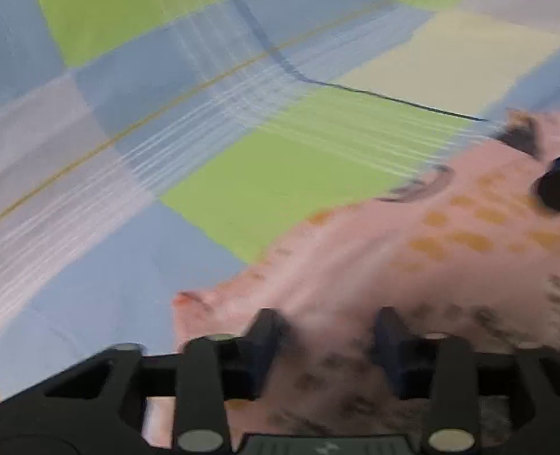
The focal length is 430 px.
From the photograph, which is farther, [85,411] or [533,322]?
[533,322]

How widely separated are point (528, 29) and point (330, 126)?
233mm

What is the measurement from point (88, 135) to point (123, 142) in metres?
0.03

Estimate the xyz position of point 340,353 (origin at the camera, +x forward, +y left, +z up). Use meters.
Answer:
(0.146, -0.020, -0.044)

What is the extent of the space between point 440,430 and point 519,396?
0.03m

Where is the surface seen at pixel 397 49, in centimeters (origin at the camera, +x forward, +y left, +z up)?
(38.0, -11.0, 17.2)

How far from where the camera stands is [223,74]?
37.5 centimetres

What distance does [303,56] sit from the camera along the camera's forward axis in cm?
40.2

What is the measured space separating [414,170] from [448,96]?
93mm

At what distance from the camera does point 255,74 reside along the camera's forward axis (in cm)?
38.5

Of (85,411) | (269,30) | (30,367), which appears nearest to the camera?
(85,411)

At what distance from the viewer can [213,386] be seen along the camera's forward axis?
8.0cm

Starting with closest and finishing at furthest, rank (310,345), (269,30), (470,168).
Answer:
(310,345), (470,168), (269,30)

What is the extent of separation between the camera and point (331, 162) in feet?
0.89

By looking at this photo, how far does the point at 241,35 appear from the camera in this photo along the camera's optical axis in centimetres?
38.2

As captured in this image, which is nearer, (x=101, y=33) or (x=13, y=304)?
(x=13, y=304)

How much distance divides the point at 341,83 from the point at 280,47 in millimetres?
85

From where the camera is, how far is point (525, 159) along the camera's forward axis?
170 mm

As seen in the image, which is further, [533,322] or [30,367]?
[30,367]

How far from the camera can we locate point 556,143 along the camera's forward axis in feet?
0.57

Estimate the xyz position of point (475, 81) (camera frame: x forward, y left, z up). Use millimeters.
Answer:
(294, -147, 113)

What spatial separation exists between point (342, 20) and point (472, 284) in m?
0.38

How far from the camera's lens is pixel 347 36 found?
417mm
